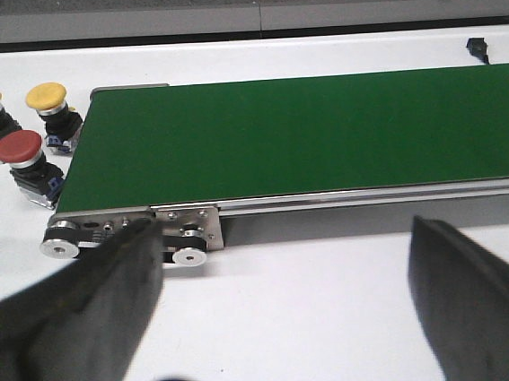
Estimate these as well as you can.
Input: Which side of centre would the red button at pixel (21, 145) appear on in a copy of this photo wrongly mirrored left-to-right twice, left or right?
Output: left
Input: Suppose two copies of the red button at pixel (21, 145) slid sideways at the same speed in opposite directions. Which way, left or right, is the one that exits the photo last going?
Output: right
